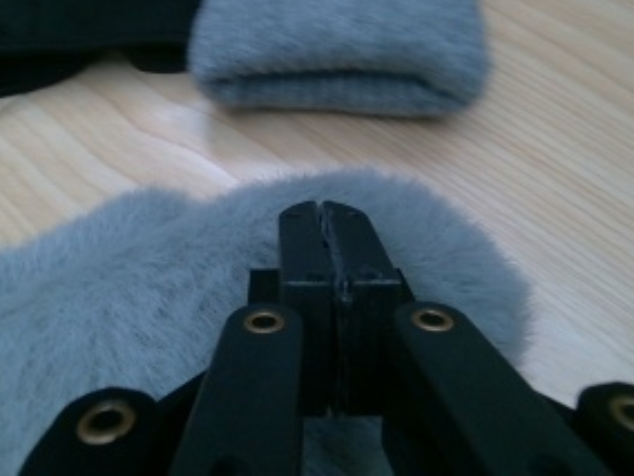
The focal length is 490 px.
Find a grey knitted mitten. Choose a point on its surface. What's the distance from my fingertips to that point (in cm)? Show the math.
Where the fingertips would meet: at (316, 235), depth ≈ 11.2 cm
Grey knitted mitten: at (340, 23), depth ≈ 12.9 cm
Forward = object depth - fingertip depth = 12.9 - 11.2 = 1.7 cm
Right of the fingertips ≈ 0.8 cm
Down from the fingertips ≈ -5.5 cm
Distance = √(forward² + right² + down²) = √(1.7² + 0.8² + (-5.5)²) = 5.8 cm
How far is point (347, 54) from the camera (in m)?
0.130
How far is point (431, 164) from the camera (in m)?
0.147
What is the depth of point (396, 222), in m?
0.122
